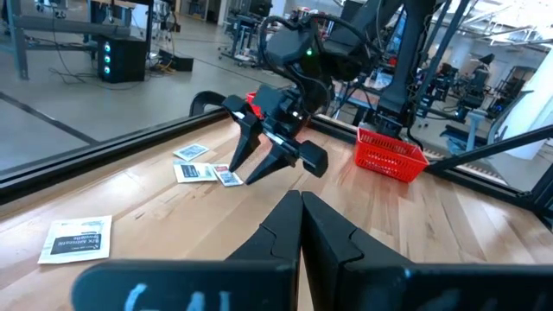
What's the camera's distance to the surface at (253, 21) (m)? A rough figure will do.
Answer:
3.9 m.
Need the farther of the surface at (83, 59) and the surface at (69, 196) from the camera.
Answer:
The surface at (83, 59).
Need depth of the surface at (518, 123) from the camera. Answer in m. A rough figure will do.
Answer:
3.1 m.
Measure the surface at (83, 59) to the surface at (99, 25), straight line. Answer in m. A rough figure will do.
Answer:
0.7 m.
